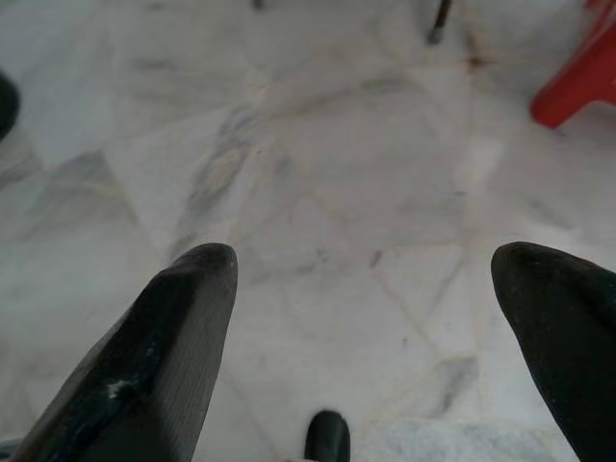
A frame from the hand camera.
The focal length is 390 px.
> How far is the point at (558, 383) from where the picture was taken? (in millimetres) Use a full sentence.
In this image, the depth of the point at (558, 383) is roughly 77 mm.
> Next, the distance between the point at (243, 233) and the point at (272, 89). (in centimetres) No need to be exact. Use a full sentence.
A string stretched from the point at (243, 233) to the point at (272, 89) would measure 32 cm.
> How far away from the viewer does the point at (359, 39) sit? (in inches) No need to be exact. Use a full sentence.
In camera coordinates, the point at (359, 39) has a depth of 33 in.
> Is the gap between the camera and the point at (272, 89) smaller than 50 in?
Yes.
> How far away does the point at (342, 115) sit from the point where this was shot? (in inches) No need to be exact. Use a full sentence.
Looking through the camera, the point at (342, 115) is about 32 in away.
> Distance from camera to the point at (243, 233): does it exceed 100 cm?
No.
